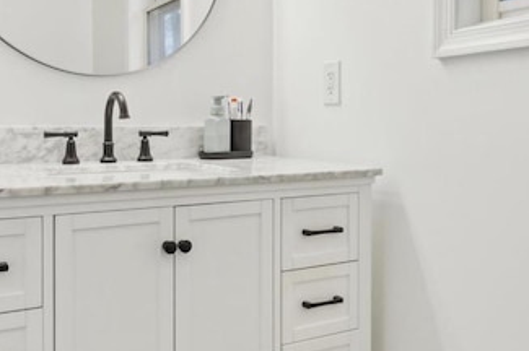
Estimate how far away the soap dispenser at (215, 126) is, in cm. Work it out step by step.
Endpoints: (215, 95), (215, 156)
Real span ≈ 18.2 cm
Span in the image = 156 − 95 = 61 px
Focal length ≈ 660 px
Depth = focal length × real span ÷ span in the image = 660 × 18.2 ÷ 61 = 196.9 cm
